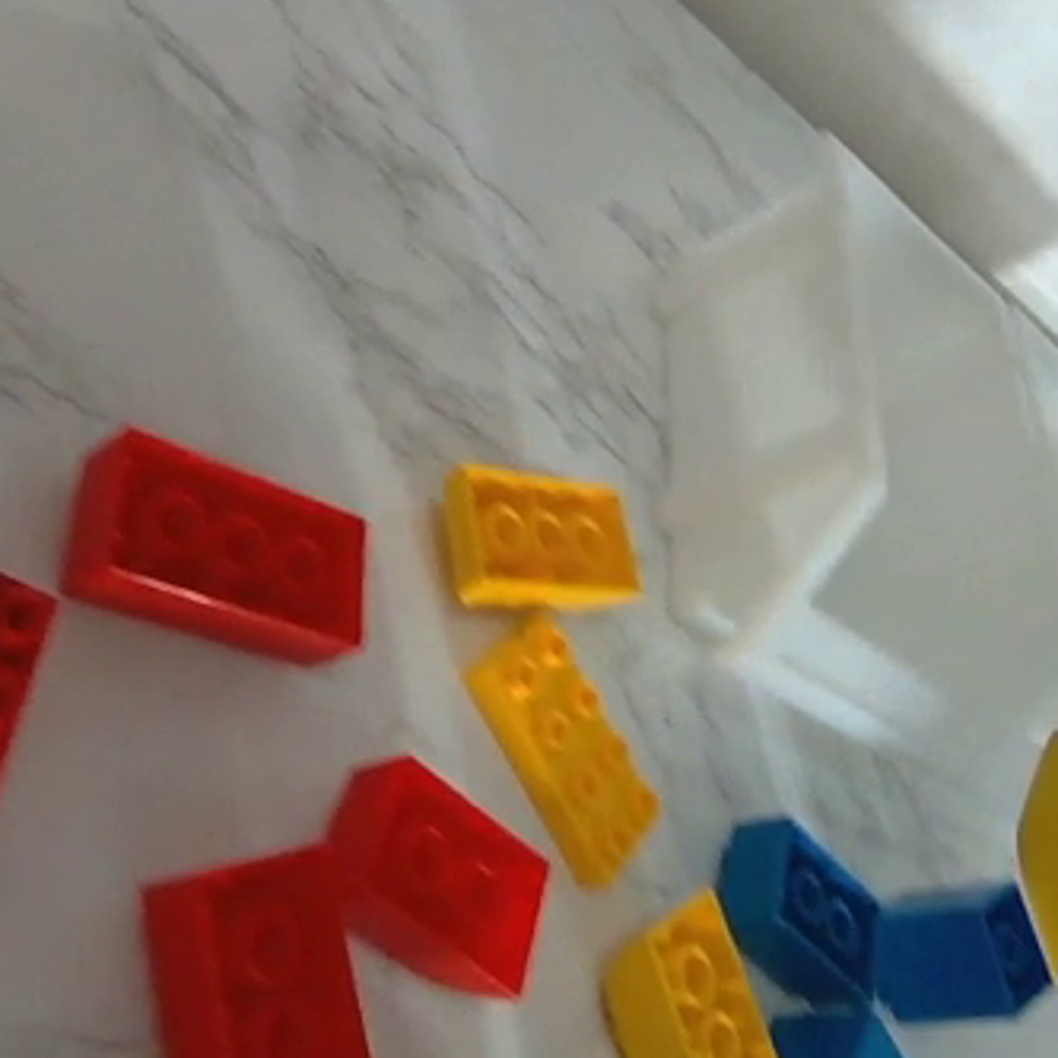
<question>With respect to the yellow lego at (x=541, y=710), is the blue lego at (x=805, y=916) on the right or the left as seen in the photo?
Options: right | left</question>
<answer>right</answer>
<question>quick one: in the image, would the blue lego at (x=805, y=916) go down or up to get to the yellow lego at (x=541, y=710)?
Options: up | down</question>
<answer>up</answer>
